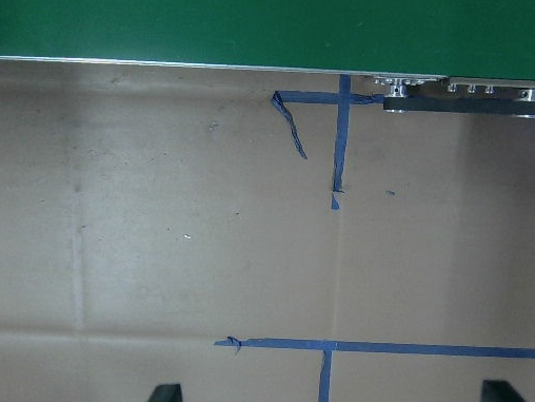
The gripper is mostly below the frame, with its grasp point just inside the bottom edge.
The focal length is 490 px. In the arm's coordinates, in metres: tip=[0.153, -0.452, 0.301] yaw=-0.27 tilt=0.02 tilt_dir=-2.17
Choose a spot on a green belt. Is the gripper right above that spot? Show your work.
Green belt: pixel (249, 12)
Spot straight below the gripper: (308, 233)
Error right in the image ≈ -0.043 m
Error up in the image ≈ 0.181 m
Image right, in the arm's axes = (cos(yaw), sin(yaw)) = (cos(-0.27), sin(-0.27)) = (0.964, -0.267)
Image up, in the arm's axes = (-sin(yaw), cos(yaw)) = (0.267, 0.964)
Move = error right × image right + error up × image up = -0.043 × (0.964, -0.267) + 0.181 × (0.267, 0.964) = (0.007, 0.186) m
Goal = tip + move = (0.153, -0.452) + (0.007, 0.186) = (0.160, -0.266) m
Distance to move = √(0.007² + 0.186²) = 0.186 m
Lined up (within 0.02 m)? 0.186 ≥ 0.02, so no
